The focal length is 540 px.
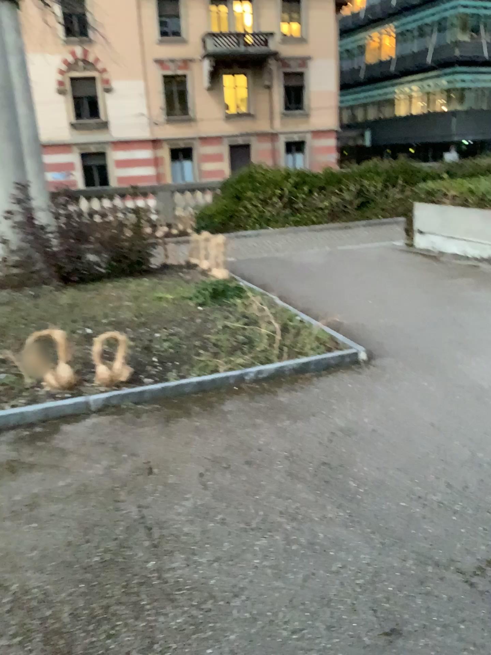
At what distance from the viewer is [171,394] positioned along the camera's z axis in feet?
11.2

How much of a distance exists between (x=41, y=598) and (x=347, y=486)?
1.29 m

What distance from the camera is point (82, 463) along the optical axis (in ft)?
8.97

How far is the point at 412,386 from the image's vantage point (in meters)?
3.32

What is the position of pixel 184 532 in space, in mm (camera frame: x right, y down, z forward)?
(-241, 847, 2170)

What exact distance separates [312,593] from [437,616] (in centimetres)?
40

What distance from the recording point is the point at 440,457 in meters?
2.56

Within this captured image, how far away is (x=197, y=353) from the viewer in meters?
3.96

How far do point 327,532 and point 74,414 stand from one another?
176 cm

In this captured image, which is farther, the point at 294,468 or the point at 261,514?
the point at 294,468

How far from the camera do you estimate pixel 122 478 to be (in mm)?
2574

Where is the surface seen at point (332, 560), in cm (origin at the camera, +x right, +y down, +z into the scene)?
(32, 87, 197)

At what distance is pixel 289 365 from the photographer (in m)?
3.48

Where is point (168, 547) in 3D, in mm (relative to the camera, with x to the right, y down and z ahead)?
(-292, 876, 2092)

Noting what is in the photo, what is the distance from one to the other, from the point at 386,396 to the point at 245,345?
48.0 inches

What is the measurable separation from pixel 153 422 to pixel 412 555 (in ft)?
5.34

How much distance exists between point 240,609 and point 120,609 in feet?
1.34

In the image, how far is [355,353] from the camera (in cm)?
365

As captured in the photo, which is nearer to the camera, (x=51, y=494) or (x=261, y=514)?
(x=261, y=514)

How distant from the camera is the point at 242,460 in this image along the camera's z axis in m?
2.66
